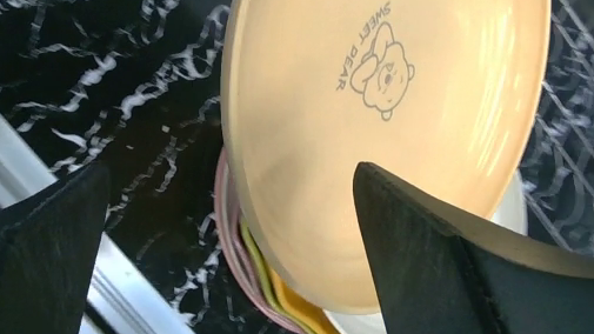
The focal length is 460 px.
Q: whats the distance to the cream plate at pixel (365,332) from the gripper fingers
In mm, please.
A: Around 201 millimetres to the cream plate at pixel (365,332).
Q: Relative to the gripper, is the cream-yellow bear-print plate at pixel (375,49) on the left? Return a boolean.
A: False
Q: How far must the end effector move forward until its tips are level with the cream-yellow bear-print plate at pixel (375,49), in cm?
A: 6.2 centimetres ahead.
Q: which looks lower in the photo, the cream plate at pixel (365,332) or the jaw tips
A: In the photo, the cream plate at pixel (365,332) appears lower than the jaw tips.
